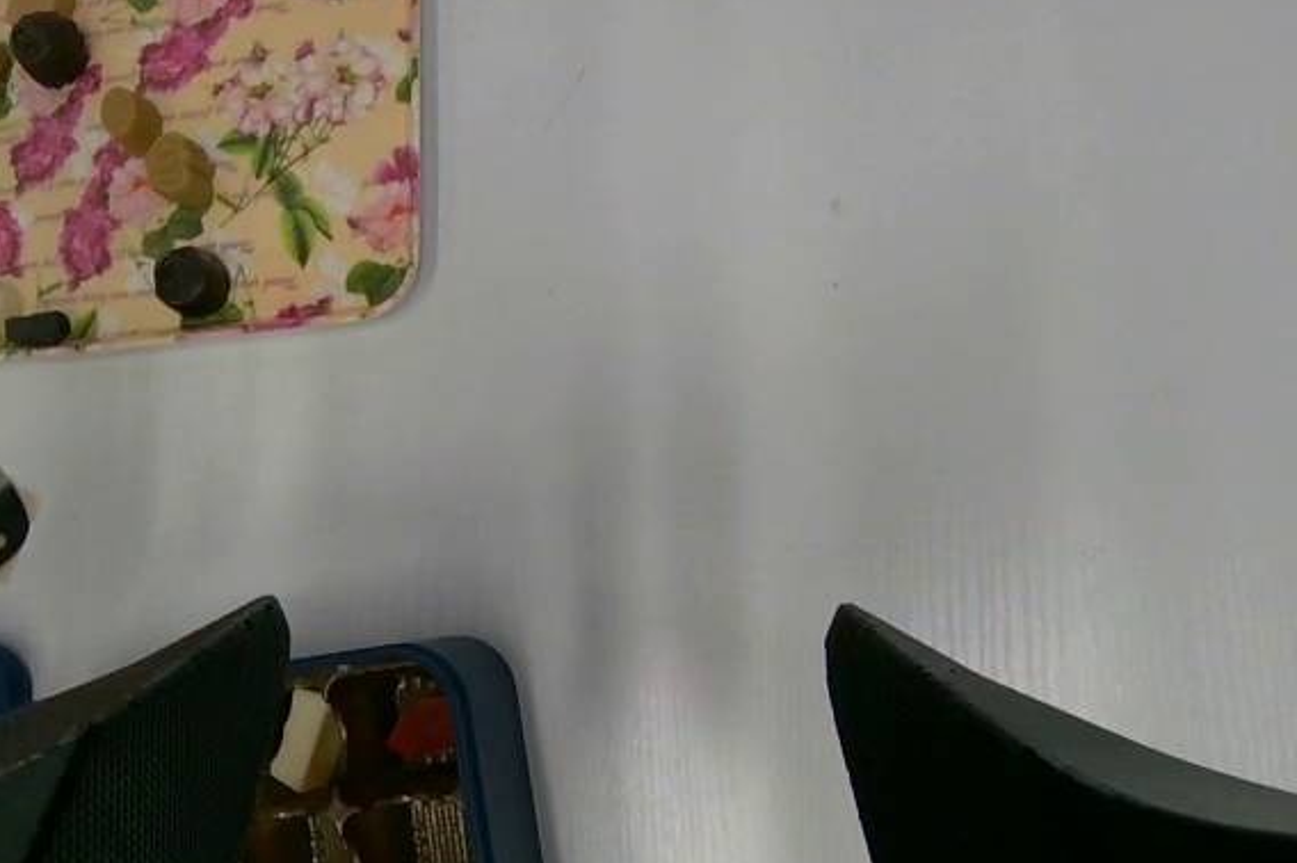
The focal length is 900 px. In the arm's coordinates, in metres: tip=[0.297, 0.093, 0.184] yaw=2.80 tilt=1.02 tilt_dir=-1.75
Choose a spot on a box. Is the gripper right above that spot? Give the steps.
Box: pixel (501, 841)
Where the gripper would land: (681, 631)
Error right in the picture: about -0.052 m
Error up in the picture: about -0.066 m
Picture right, in the arm's axes = (cos(yaw), sin(yaw)) = (cos(2.80), sin(2.80)) = (-0.942, 0.335)
Picture up, in the arm's axes = (-sin(yaw), cos(yaw)) = (-0.335, -0.942)
Move = error right * picture right + error up * picture up = -0.052 * (-0.942, 0.335) + (-0.066) * (-0.335, -0.942) = (0.071, 0.045) m
New position = tip + move = (0.297, 0.093) + (0.071, 0.045) = (0.368, 0.138) m
Distance to move = sqrt(0.071^2 + 0.045^2) = 0.084 m
Lined up (within 0.02 m)? 0.084 >= 0.02, so no
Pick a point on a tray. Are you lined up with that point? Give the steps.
Tray: pixel (295, 110)
Where the gripper would land: (681, 631)
Error right in the picture: about -0.153 m
Error up in the picture: about 0.209 m
Picture right, in the arm's axes = (cos(yaw), sin(yaw)) = (cos(2.80), sin(2.80)) = (-0.942, 0.335)
Picture up, in the arm's axes = (-sin(yaw), cos(yaw)) = (-0.335, -0.942)
Move = error right * picture right + error up * picture up = -0.153 * (-0.942, 0.335) + 0.209 * (-0.335, -0.942) = (0.074, -0.248) m
New position = tip + move = (0.297, 0.093) + (0.074, -0.248) = (0.371, -0.155) m
Distance to move = sqrt(0.074^2 + (-0.248)^2) = 0.259 m
Lined up (within 0.02 m)? 0.259 >= 0.02, so no
